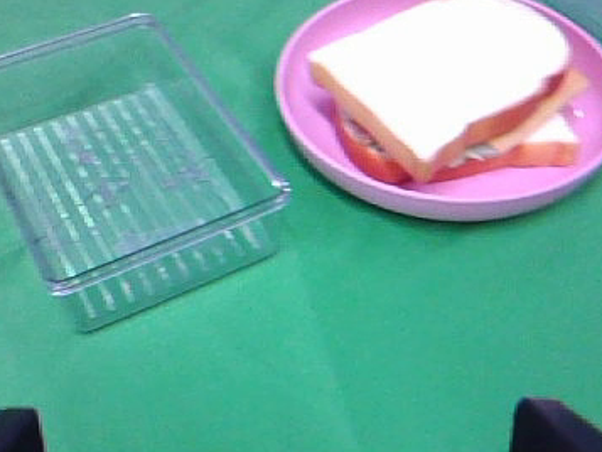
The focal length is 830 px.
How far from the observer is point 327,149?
1.676ft

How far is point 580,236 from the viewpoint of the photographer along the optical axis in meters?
0.475

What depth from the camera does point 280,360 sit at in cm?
41.9

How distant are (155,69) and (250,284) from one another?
0.185m

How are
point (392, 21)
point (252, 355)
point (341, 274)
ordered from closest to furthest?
point (252, 355)
point (341, 274)
point (392, 21)

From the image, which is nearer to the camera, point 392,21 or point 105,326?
point 105,326

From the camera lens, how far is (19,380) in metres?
0.411

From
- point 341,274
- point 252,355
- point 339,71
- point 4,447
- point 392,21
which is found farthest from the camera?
point 392,21

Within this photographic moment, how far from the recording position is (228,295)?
0.446 meters

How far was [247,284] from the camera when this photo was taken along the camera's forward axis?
1.481ft

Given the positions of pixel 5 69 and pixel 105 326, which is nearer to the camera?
pixel 105 326

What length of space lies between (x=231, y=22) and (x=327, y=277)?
0.810ft

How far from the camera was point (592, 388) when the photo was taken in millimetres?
409

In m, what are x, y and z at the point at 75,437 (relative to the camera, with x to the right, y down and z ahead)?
(-0.107, 0.100, 0.390)

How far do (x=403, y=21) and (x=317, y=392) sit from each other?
24.9cm

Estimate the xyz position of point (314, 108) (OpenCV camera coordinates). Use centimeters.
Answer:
(0.9, -7.5, 53.4)

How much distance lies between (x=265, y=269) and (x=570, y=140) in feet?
0.637

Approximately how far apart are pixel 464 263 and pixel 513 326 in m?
0.046

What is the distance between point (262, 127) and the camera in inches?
21.13

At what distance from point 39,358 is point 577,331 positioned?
275mm

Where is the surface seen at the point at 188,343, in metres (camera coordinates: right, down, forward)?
(-0.058, 0.060, 0.426)

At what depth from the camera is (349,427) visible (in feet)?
1.292

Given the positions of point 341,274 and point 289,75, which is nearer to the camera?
point 341,274
